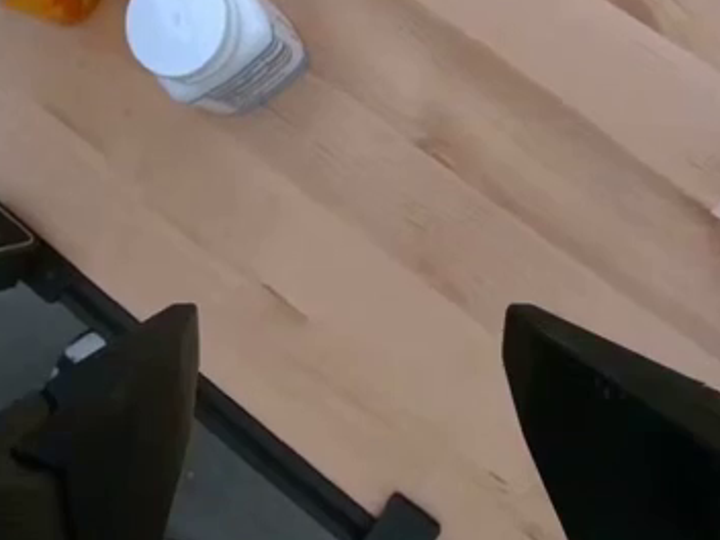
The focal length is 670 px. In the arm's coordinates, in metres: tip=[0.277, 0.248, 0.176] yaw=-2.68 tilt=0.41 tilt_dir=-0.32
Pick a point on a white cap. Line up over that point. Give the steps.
White cap: at (181, 3)
Going straight down, the gripper lands at: (450, 227)
Gap right in the picture ~ -0.087 m
Gap up in the picture ~ 0.083 m
Picture right, in the arm's axes = (cos(yaw), sin(yaw)) = (cos(-2.68), sin(-2.68)) = (-0.895, -0.445)
Picture up, in the arm's axes = (-sin(yaw), cos(yaw)) = (0.445, -0.895)
Move = gap right * picture right + gap up * picture up = -0.087 * (-0.895, -0.445) + 0.083 * (0.445, -0.895) = (0.115, -0.036) m
Target = tip + move = (0.277, 0.248) + (0.115, -0.036) = (0.392, 0.212) m
Length of the move = sqrt(0.115**2 + (-0.036)**2) = 0.121 m
Already lined up (within 0.02 m)? 0.121 >= 0.02, so no
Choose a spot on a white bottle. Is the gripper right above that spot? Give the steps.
White bottle: at (211, 37)
Going straight down, the gripper lands at: (450, 227)
Gap right in the picture ~ -0.075 m
Gap up in the picture ~ 0.071 m
Picture right, in the arm's axes = (cos(yaw), sin(yaw)) = (cos(-2.68), sin(-2.68)) = (-0.895, -0.445)
Picture up, in the arm's axes = (-sin(yaw), cos(yaw)) = (0.445, -0.895)
Move = gap right * picture right + gap up * picture up = -0.075 * (-0.895, -0.445) + 0.071 * (0.445, -0.895) = (0.099, -0.030) m
Target = tip + move = (0.277, 0.248) + (0.099, -0.030) = (0.376, 0.218) m
Length of the move = sqrt(0.099**2 + (-0.030)**2) = 0.103 m
Lined up (within 0.02 m)? 0.103 >= 0.02, so no
